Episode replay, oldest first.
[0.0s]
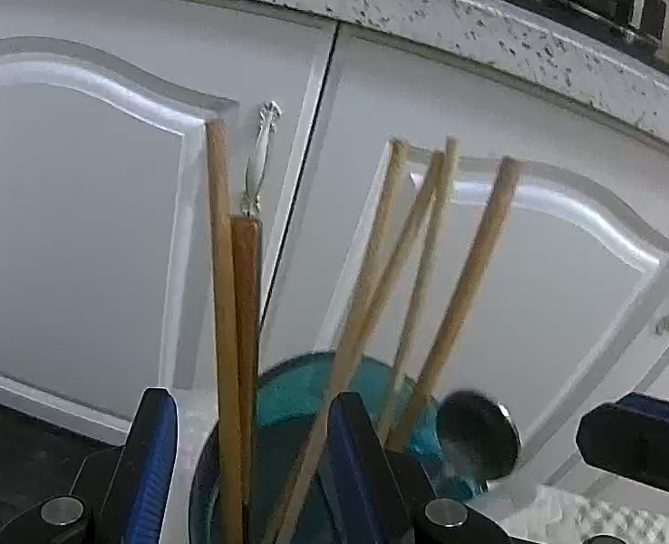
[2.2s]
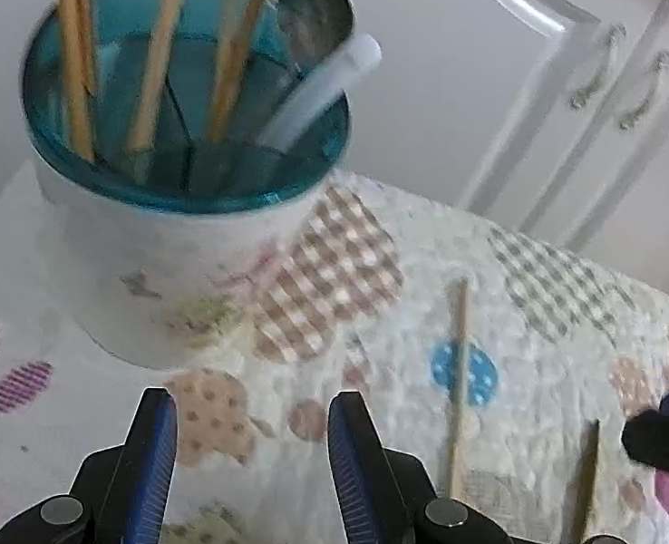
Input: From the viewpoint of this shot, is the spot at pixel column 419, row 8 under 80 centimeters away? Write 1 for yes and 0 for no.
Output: 1
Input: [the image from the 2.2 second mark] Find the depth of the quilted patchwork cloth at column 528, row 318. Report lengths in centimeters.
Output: 34.0 centimeters
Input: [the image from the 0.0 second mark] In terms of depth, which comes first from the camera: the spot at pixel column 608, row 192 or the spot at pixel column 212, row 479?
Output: The spot at pixel column 212, row 479
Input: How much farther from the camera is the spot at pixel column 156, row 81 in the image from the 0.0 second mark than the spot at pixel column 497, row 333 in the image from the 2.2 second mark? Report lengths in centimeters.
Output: 9.1 centimeters
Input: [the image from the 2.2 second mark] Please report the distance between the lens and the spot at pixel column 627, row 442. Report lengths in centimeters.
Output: 15.9 centimeters
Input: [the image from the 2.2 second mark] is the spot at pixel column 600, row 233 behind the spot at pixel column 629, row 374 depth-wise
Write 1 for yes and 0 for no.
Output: 1
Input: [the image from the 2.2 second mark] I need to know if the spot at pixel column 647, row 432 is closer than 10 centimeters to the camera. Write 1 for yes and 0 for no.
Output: 0
